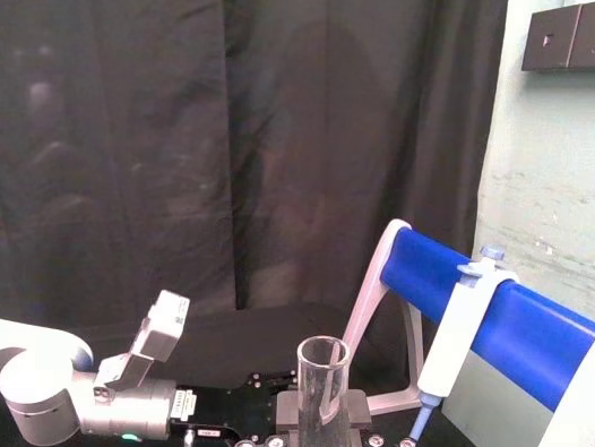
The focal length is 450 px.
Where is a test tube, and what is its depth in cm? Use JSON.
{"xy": [322, 354], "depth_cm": 14.2}
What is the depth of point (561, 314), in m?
0.33
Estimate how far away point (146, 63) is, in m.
0.68
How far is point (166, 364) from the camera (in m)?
0.71
